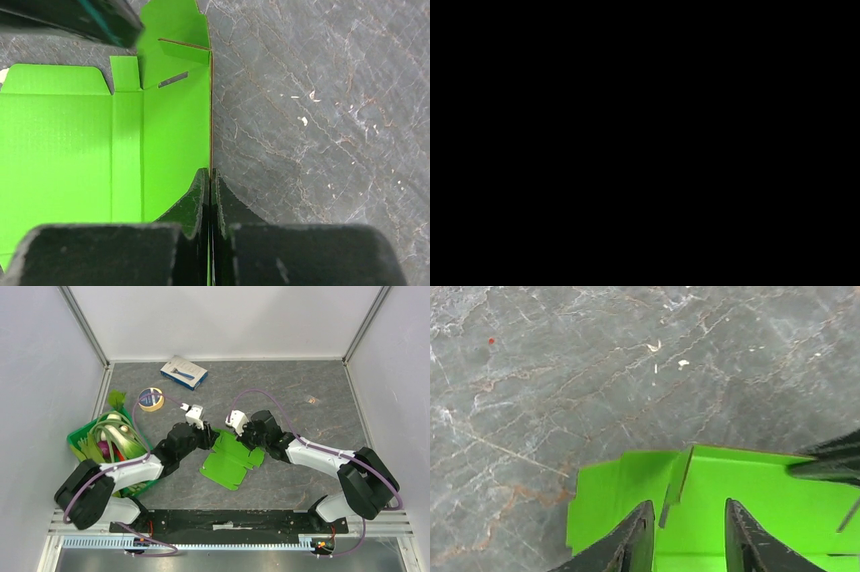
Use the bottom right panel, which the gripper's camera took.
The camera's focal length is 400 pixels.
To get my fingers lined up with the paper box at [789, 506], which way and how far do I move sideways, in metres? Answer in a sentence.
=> The lateral move that lines the hand up with the paper box at [789, 506] is 0.059 metres right.
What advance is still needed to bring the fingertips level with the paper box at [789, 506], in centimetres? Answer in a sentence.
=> The fingertips would come level with the paper box at [789, 506] after a forward move of 5.0 centimetres.
